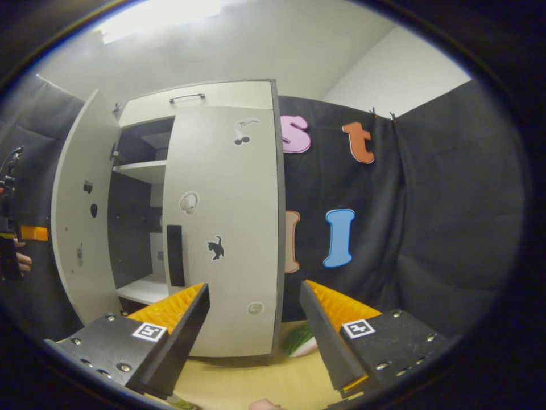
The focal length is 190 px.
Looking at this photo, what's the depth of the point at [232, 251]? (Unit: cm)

36.3 cm

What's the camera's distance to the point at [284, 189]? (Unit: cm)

40.0 cm

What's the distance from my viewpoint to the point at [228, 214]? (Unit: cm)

36.9 cm

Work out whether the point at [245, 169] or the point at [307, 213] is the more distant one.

the point at [307, 213]

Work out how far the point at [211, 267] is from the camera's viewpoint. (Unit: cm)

35.1 cm

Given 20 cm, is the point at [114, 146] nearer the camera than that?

nope

